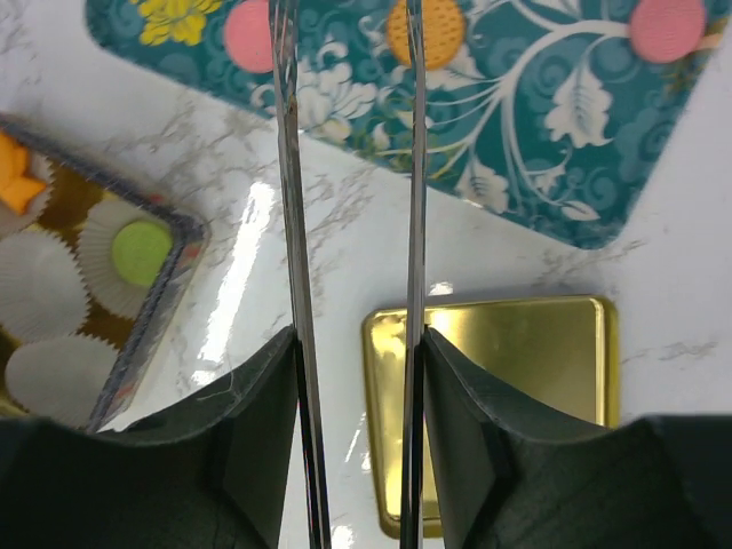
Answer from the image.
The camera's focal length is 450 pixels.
Q: If the teal floral tray at x=550, y=125 were shoved to the right across the picture, would it head toward the middle or the edge? Format: JSON
A: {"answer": "the edge"}
Q: Should the camera swing left or right to bring the teal floral tray at x=550, y=125 toward the centre of the view? Format: JSON
A: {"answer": "right"}
